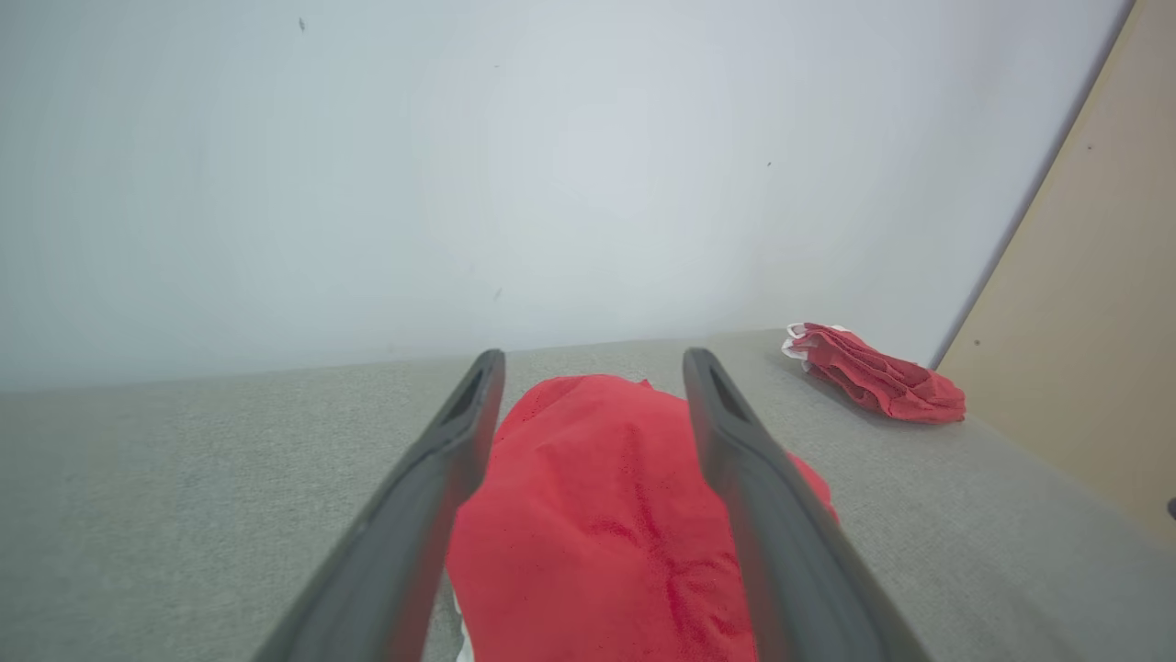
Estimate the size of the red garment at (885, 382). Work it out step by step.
True span ~ 18.0 cm
Endpoints: (794, 339), (962, 419)
Span in pixels = sqrt((962 - 794)**2 + (419 - 339)**2) = 186 px
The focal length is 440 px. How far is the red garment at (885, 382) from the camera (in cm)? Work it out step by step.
Distance from the camera = focal length * true span / span in pixels = 440 * 18.0 / 186 = 42.6 cm
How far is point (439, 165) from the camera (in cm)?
45.1
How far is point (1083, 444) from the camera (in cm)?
103.6
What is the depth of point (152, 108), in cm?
33.1
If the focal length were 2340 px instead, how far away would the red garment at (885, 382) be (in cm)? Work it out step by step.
Distance from the camera = focal length * true span / span in pixels = 2340 * 18.0 / 186 = 226.5 cm
